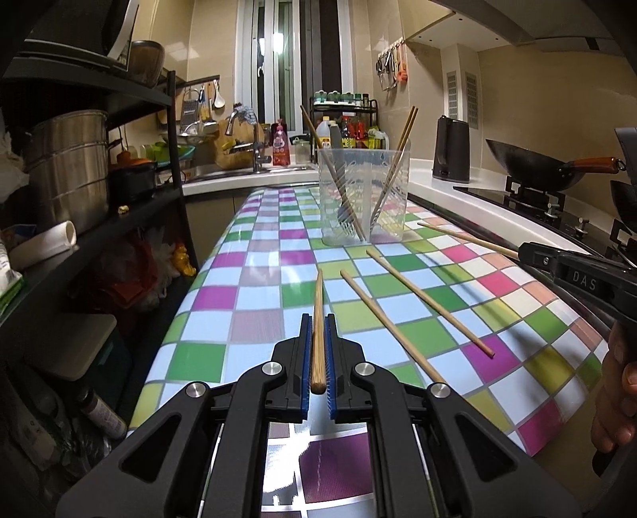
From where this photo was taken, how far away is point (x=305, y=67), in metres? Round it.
1.24 metres.
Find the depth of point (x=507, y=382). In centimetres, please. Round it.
14 centimetres.
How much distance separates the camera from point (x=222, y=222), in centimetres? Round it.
95 centimetres.
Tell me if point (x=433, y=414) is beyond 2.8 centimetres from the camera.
Yes.
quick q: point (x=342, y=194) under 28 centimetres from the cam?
No.
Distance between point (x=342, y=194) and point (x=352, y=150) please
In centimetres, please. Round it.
7 centimetres.
